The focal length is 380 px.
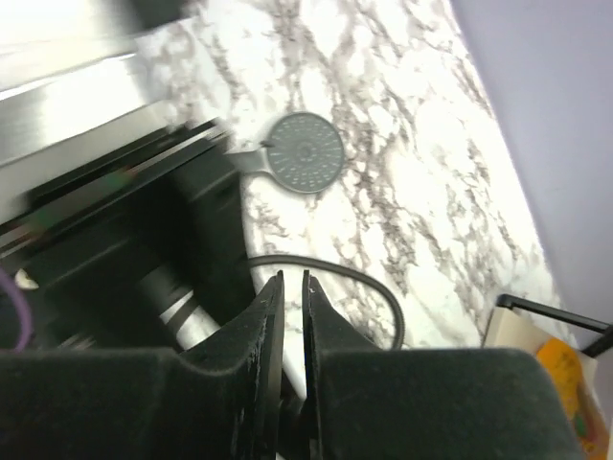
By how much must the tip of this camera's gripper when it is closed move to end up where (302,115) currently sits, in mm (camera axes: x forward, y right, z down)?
(391, -4, -187)

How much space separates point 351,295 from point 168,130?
0.473 metres

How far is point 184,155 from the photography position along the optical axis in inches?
4.67

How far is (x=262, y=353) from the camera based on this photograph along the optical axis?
10.0 cm

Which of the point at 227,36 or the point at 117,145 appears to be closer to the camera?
the point at 117,145

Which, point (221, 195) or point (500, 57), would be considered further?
point (500, 57)

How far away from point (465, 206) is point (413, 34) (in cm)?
32.6

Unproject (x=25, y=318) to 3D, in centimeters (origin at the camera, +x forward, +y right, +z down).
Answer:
(39.9, -30.5, 9.3)

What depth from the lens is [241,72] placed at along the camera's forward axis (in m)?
0.551

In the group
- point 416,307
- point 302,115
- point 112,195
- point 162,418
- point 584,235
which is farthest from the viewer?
point 584,235

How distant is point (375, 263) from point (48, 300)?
1.711ft

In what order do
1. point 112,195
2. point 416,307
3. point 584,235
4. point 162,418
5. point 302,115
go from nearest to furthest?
point 162,418, point 112,195, point 302,115, point 416,307, point 584,235

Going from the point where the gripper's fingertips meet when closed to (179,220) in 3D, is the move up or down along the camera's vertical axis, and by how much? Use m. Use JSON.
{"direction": "up", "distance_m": 0.024}

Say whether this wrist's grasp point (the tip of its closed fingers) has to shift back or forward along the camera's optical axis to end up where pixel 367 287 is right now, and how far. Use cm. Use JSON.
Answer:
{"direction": "forward", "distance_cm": 42.7}

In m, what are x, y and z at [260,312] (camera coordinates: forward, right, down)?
(0.102, -0.013, 0.022)

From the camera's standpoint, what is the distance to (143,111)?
109 millimetres

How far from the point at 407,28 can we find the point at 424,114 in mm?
164

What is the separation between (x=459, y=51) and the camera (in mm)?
714

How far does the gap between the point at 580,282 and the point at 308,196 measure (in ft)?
1.770

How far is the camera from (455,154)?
674 millimetres

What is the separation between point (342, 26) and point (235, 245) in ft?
1.980

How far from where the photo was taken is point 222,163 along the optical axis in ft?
0.398

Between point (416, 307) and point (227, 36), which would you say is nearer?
point (227, 36)

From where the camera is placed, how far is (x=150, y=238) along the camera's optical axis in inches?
4.99

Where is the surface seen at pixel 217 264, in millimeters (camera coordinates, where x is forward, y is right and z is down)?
(138, -33, 12)

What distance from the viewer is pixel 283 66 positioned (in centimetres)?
57.6

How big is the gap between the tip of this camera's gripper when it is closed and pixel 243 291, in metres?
0.022
